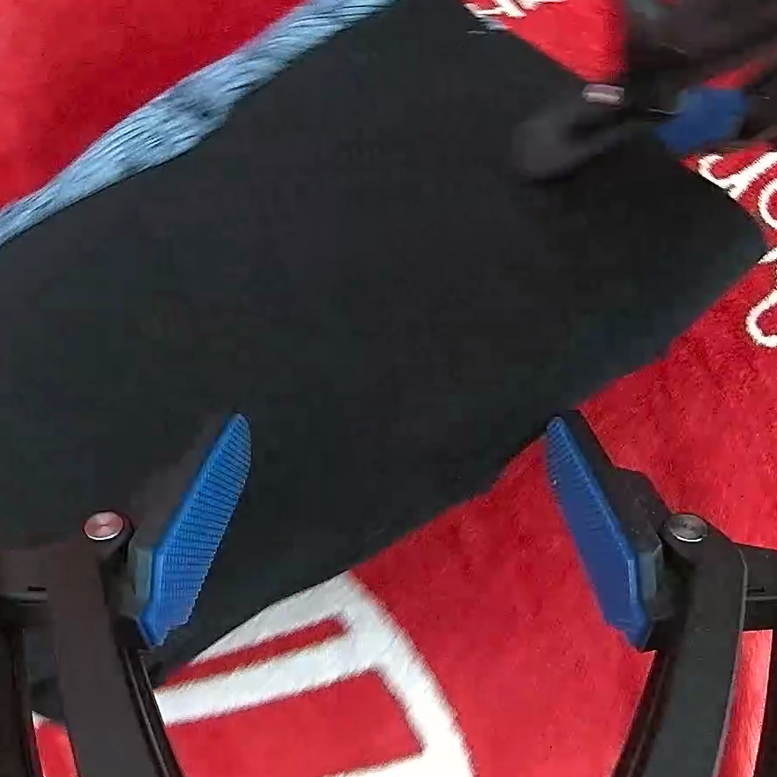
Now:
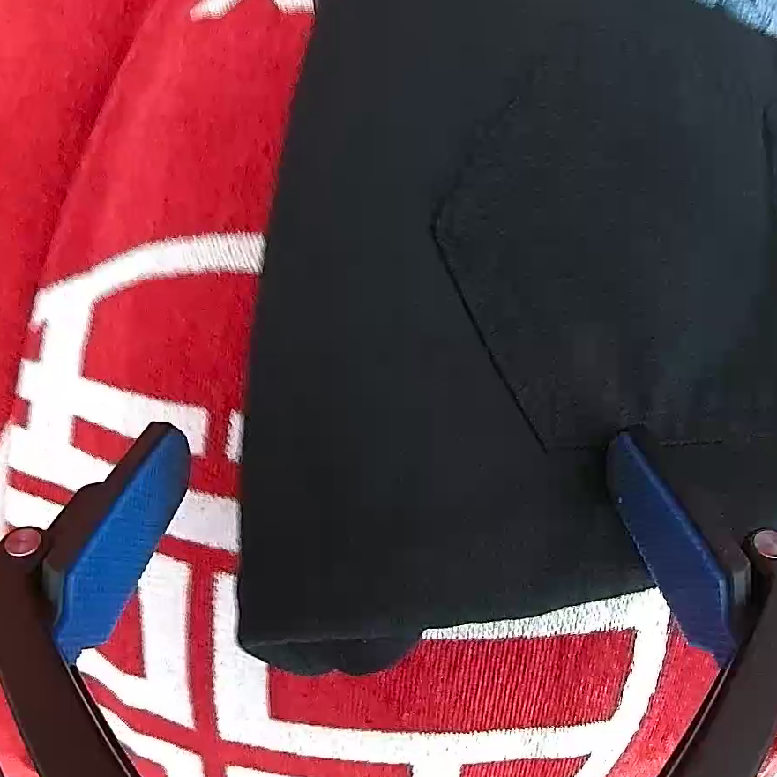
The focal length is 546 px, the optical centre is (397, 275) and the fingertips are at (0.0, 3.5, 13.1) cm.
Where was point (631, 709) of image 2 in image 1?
[442, 740]
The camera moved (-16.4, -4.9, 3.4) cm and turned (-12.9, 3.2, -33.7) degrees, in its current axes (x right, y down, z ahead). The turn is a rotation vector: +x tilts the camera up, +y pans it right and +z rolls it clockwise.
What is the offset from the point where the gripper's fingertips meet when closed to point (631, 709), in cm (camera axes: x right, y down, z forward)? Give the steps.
Same point in image 1: (442, 740)
Lens distortion: too large to triangulate
Estimated depth ~ 13.8 cm
Right of the camera ~ 8.6 cm
Down from the camera ~ 15.9 cm
Offset = (right, down, depth) - fingertips = (8.6, 15.9, 13.8) - (0.0, 3.5, 13.1) = (8.6, 12.4, 0.7) cm
Between the fingers? no
